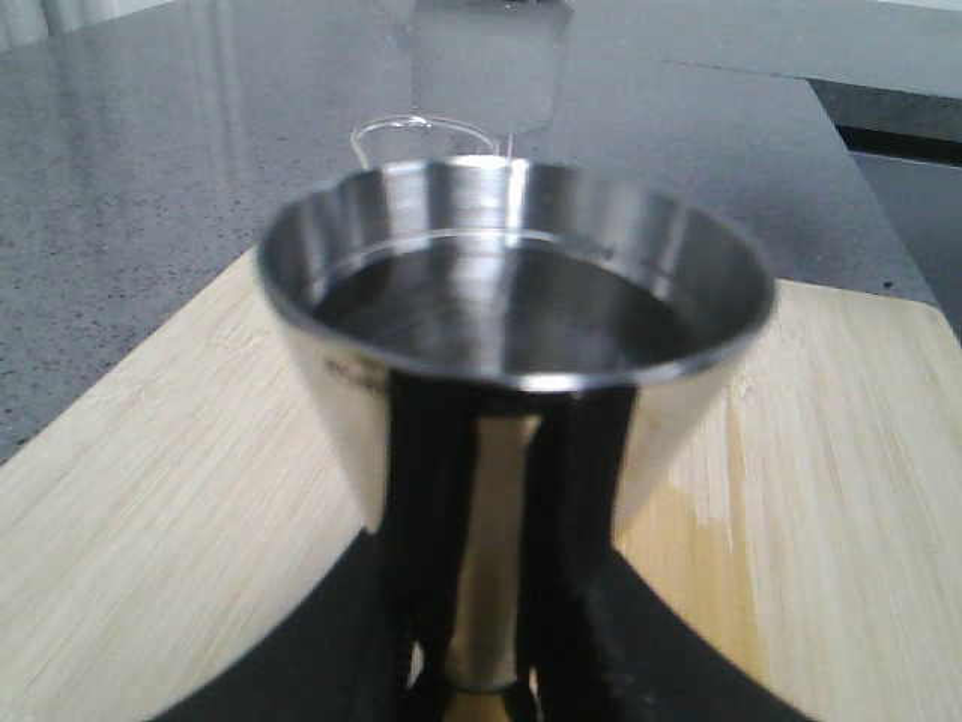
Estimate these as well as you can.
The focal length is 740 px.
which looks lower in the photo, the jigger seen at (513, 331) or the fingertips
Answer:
the fingertips
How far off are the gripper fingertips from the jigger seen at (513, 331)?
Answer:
roughly 0.035 metres
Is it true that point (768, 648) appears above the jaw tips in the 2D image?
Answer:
no
